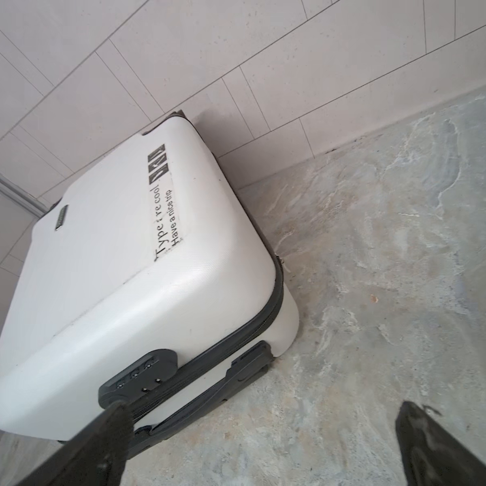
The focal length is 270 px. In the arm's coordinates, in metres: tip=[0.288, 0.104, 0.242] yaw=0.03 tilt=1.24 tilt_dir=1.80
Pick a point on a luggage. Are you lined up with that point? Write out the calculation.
Luggage: pixel (153, 316)
Going straight down, the gripper lands at: (380, 479)
Error right in the image ≈ -0.117 m
Error up in the image ≈ 0.093 m
Image right, in the arm's axes = (cos(yaw), sin(yaw)) = (cos(0.03), sin(0.03)) = (1.000, 0.030)
Image up, in the arm's axes = (-sin(yaw), cos(yaw)) = (-0.030, 1.000)
Move = error right × image right + error up × image up = -0.117 × (1.000, 0.030) + 0.093 × (-0.030, 1.000) = (-0.120, 0.089) m
New position = tip + move = (0.288, 0.104) + (-0.120, 0.089) = (0.168, 0.193) m
Length of the move = √((-0.120)² + 0.089²) = 0.149 m
Lined up (within 0.02 m)? 0.149 ≥ 0.02, so no
